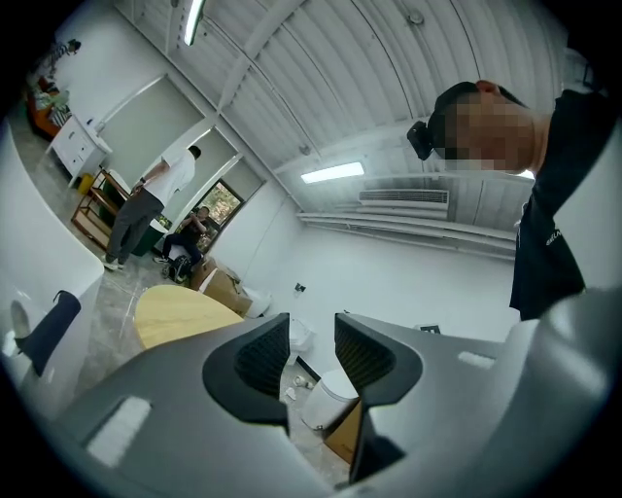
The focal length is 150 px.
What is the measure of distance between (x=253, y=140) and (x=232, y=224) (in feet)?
5.76

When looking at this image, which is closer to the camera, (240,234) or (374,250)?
(374,250)

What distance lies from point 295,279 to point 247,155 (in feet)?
9.39

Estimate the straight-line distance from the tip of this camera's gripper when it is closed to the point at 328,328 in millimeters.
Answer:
2325

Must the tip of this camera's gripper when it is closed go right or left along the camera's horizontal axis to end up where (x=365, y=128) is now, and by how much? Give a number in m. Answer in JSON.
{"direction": "right", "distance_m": 0.598}

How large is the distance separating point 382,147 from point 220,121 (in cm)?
307.2

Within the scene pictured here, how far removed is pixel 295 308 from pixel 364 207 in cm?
217.5

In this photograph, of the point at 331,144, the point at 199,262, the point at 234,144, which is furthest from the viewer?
the point at 234,144

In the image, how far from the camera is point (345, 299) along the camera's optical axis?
2242 mm

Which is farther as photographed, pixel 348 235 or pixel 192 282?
pixel 348 235

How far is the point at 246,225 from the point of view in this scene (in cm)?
295.1

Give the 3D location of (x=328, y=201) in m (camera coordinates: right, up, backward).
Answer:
(0.333, 0.937, -3.083)

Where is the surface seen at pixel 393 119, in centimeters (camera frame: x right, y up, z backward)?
(82.2, 130.4, -111.8)

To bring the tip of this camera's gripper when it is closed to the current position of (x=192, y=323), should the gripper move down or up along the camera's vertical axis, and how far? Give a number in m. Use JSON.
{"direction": "down", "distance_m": 0.254}

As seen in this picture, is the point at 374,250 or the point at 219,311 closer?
the point at 219,311

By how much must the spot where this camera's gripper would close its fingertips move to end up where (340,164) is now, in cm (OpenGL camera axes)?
(33.8, 108.2, -161.2)

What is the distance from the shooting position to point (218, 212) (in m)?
2.67

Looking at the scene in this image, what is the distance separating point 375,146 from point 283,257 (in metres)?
2.99

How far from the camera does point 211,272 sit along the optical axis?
62.27 inches

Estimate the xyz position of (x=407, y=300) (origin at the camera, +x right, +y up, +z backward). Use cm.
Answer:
(130.8, -76.8, -175.8)

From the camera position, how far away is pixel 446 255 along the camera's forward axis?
5.798ft

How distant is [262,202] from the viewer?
3133mm

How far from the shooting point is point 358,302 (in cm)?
210.2

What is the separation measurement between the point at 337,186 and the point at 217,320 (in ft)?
8.48

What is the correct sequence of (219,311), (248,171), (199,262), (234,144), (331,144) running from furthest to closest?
(248,171) → (234,144) → (199,262) → (331,144) → (219,311)

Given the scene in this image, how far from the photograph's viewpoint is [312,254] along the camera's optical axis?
10.530ft

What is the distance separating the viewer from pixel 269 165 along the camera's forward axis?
2.81 metres
